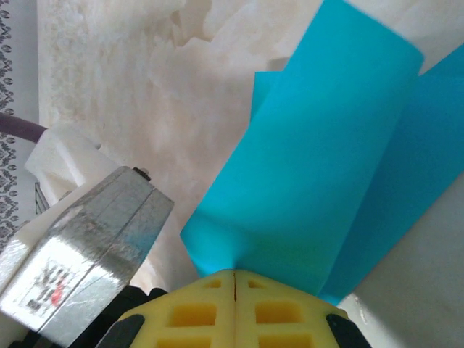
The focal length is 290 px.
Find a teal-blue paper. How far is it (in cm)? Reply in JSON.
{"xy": [276, 214], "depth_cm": 7.7}
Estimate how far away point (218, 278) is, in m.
0.083
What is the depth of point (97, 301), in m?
0.081
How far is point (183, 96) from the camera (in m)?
0.164
